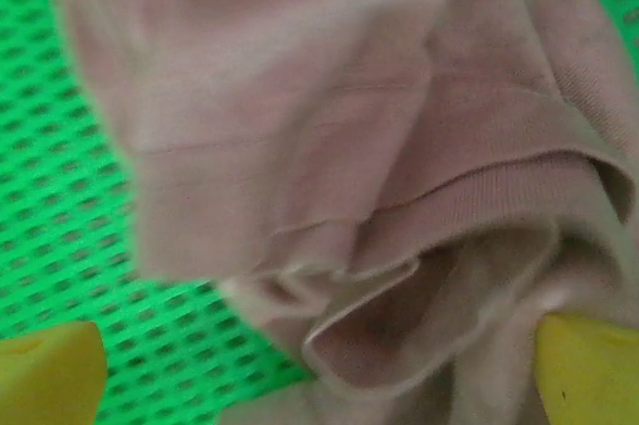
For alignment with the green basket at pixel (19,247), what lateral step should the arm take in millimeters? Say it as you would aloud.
ninety-nine millimetres left

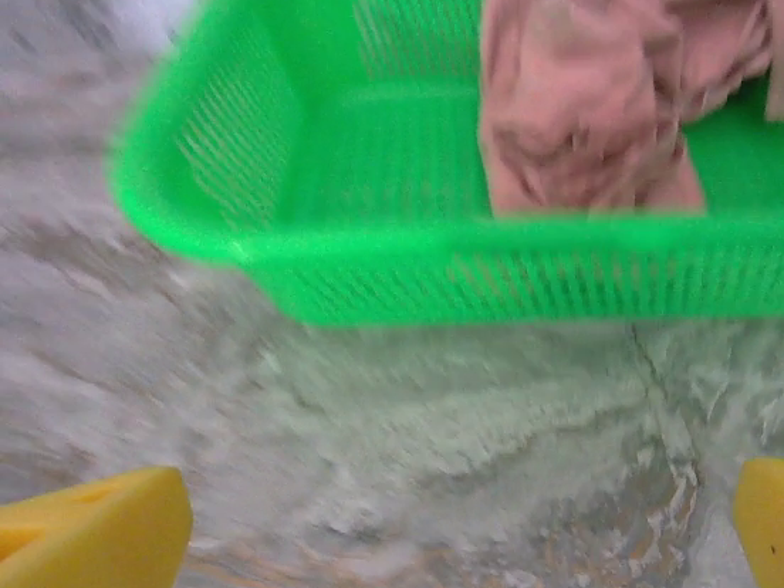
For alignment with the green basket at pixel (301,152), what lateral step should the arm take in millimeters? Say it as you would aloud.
ninety-seven millimetres left

